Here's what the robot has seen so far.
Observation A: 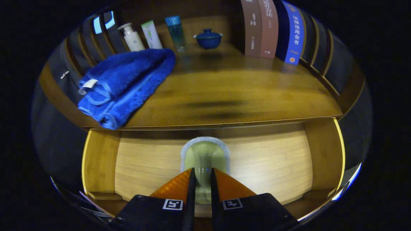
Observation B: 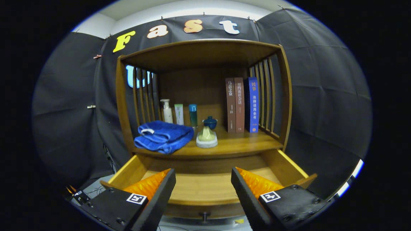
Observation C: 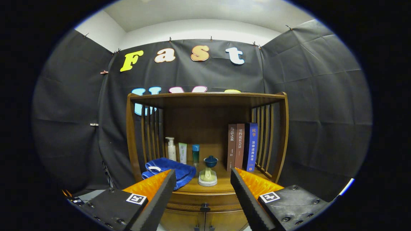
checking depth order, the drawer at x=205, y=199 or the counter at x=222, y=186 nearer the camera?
drawer
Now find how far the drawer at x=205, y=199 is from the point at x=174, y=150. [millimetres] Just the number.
352
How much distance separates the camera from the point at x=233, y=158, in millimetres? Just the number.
498
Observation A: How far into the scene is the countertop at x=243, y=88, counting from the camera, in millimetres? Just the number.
154
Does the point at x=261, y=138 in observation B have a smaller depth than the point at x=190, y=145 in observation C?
yes
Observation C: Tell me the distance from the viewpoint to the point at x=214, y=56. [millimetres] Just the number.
1193
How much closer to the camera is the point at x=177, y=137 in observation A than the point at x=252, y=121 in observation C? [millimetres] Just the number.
399
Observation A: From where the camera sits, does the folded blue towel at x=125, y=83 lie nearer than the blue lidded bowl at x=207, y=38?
yes
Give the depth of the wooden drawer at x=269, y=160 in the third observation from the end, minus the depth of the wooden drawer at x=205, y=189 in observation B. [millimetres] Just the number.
-100
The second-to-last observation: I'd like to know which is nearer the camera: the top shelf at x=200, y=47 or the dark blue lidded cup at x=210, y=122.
top shelf
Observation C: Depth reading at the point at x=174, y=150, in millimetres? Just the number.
585
